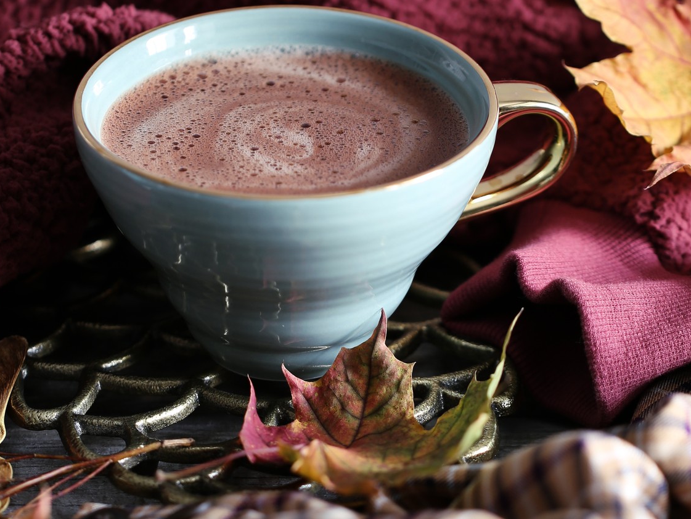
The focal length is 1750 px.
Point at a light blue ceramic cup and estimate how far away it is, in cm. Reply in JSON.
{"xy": [302, 239], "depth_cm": 40.9}
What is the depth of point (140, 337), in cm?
46.7
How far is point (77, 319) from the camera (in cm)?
47.2
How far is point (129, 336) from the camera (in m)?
0.469
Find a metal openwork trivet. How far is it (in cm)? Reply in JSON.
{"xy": [175, 383], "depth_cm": 44.8}
